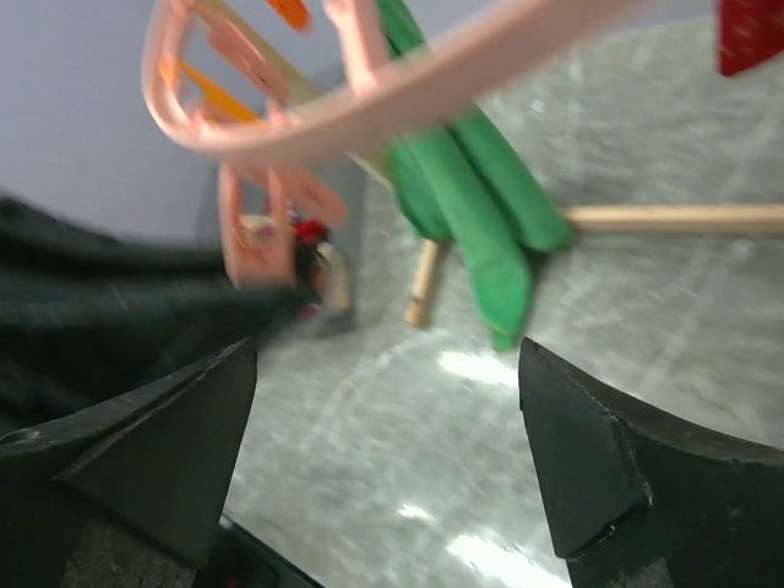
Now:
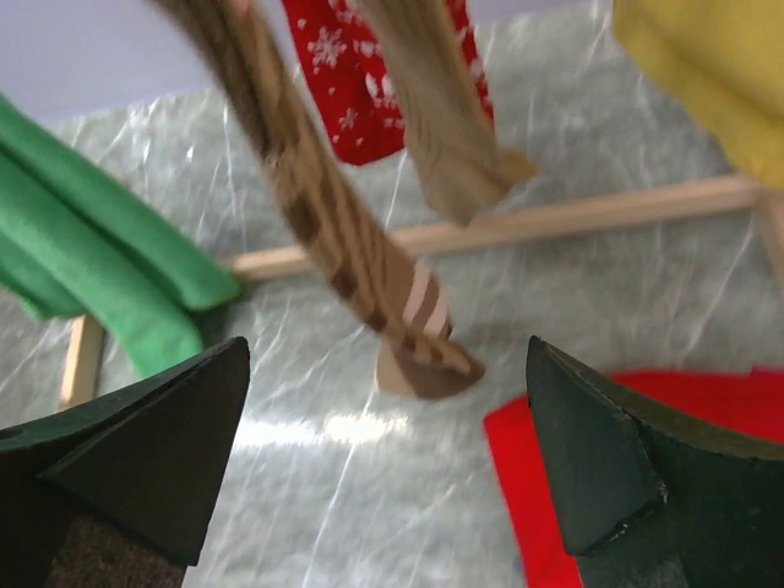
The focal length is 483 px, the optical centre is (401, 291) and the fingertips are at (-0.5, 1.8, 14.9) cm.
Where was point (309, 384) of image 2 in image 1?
[615, 323]
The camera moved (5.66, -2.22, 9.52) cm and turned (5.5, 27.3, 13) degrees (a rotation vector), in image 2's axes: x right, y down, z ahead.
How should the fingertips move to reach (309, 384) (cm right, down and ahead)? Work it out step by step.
Match in image 1: (615, 323)
Lens distortion: small
Without the rotation = (615, 323) rotated by (-5.5, -27.3, -13) degrees = (381, 345)
Parallax in x = 381 - 309 = 72 px
Pixels from centre = 381 - 401 = -20 px
Depth = (focal length * move right - pixels from centre * move ahead) / parallax = (483 * 5.66 - (-20) * 9.52) / 72 = (2733.78 - (-190.4)) / 72 = 2924.18 / 72 = 40.6 cm
Right of the camera = (x - centre x) * depth / focal length = (309 - 401) * 40.6 / 483 = -7.7 cm
Down from the camera = (y - centre y) * depth / focal length = (384 - 291) * 40.6 / 483 = 7.8 cm
Offset = (right, down, depth) - fingertips = (-7.7, 7.8, 40.6) - (-0.5, 1.8, 14.9) = (-7.2, 6.0, 25.7) cm
Would closing now pinch that exact spot? no
